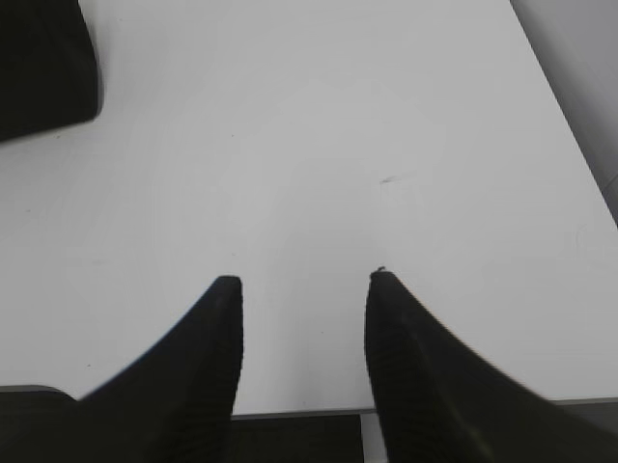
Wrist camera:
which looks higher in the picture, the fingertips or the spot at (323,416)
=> the fingertips
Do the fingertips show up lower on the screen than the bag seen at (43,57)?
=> yes
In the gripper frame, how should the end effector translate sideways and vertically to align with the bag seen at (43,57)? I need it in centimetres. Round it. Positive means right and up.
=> [-19, 3]
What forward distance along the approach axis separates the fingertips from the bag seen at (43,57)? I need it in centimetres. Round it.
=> 28
